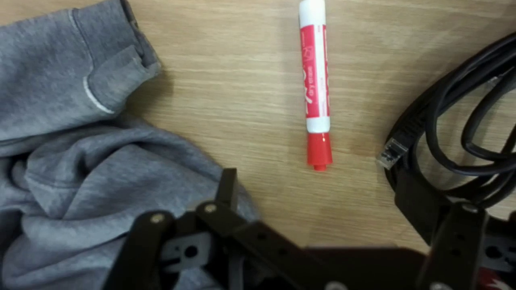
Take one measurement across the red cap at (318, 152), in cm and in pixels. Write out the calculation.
Physical size: about 1.7 cm
Endpoints: (307, 152), (331, 152)
Apparent size = 331 - 307 = 24 px
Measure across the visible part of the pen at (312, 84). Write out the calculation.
Physical size: about 1.6 cm
Endpoints: (304, 85), (327, 84)
Apparent size = sqrt((327 - 304)^2 + (85 - 84)^2) = 23 px
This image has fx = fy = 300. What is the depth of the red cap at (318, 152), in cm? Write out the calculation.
Distance from the camera = focal length * physical size / apparent size = 300 * 1.7 / 24 = 21.2 cm
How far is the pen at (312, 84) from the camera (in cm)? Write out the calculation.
Distance from the camera = focal length * physical size / apparent size = 300 * 1.6 / 23 = 20.9 cm
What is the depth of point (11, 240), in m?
0.215
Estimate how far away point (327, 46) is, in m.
0.217
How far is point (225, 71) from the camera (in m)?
0.230
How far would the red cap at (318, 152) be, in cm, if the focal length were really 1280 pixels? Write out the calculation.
Distance from the camera = focal length * physical size / apparent size = 1280 * 1.7 / 24 = 90.7 cm
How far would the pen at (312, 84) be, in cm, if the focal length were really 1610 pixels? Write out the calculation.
Distance from the camera = focal length * physical size / apparent size = 1610 * 1.6 / 23 = 112.0 cm
